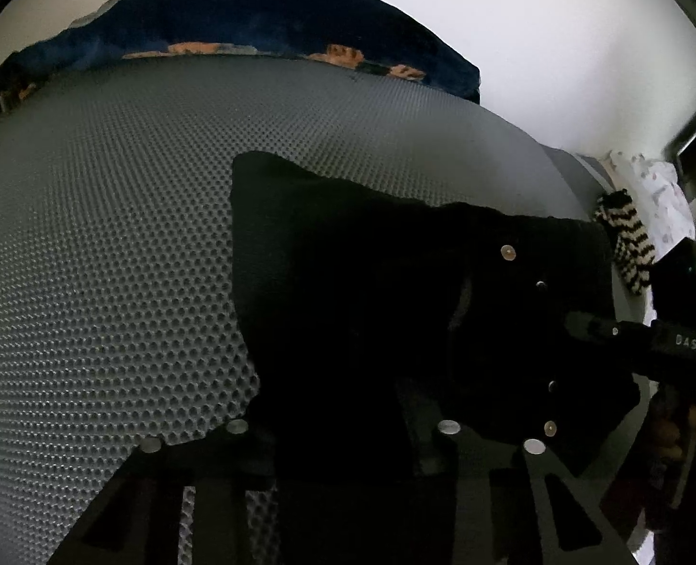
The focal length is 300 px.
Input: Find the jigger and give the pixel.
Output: I can't see the jigger here.
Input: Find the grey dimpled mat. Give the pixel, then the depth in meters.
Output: [101, 257], 0.122 m
